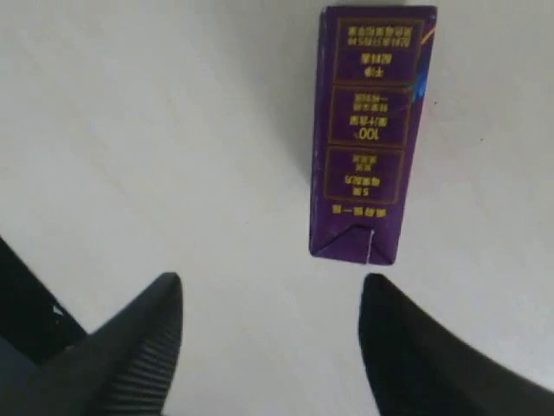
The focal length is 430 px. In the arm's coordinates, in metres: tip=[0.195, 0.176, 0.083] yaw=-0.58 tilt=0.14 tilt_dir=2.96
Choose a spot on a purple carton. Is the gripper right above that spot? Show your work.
Purple carton: at (371, 130)
Spot straight below the gripper: (296, 179)
Error right in the image: about 0.026 m
Error up in the image: about 0.041 m
Image right, in the arm's axes = (cos(yaw), sin(yaw)) = (cos(-0.58), sin(-0.58)) = (0.836, -0.548)
Image up, in the arm's axes = (-sin(yaw), cos(yaw)) = (0.548, 0.836)
Move = error right * image right + error up * image up = 0.026 * (0.836, -0.548) + 0.041 * (0.548, 0.836) = (0.044, 0.020) m
New position = tip + move = (0.195, 0.176) + (0.044, 0.020) = (0.239, 0.196) m
Length of the move = sqrt(0.044^2 + 0.020^2) = 0.048 m
Lined up (within 0.02 m)? 0.048 >= 0.02, so no
